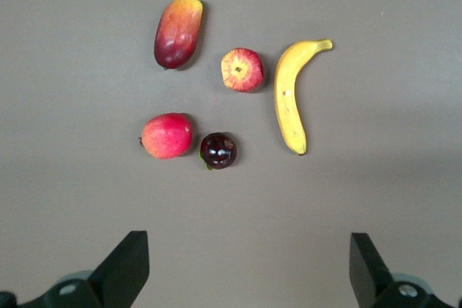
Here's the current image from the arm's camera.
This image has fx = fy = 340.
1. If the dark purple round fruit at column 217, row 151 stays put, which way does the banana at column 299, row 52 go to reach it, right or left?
left
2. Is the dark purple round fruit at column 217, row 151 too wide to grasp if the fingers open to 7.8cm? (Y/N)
N
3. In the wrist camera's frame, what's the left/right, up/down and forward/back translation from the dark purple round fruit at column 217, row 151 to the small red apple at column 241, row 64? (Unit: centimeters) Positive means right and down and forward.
(4, -14, -3)
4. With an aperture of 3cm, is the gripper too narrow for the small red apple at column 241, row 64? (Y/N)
Y
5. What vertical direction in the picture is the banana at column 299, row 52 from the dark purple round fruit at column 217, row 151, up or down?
up
